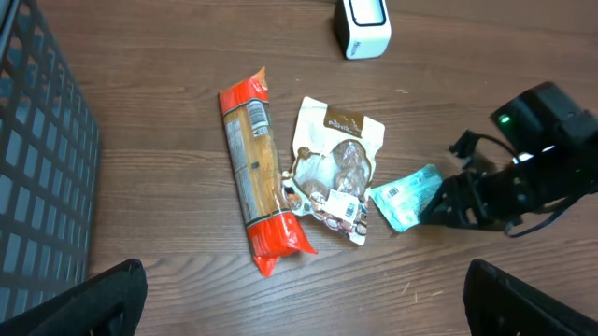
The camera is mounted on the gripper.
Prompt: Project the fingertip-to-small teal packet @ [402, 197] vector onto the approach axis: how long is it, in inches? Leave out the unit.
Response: 13.1

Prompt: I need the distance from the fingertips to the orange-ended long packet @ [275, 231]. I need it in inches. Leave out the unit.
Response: 11.8

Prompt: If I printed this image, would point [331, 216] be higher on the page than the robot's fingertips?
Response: yes

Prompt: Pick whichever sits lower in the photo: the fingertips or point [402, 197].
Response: the fingertips

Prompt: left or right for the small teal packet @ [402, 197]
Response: right

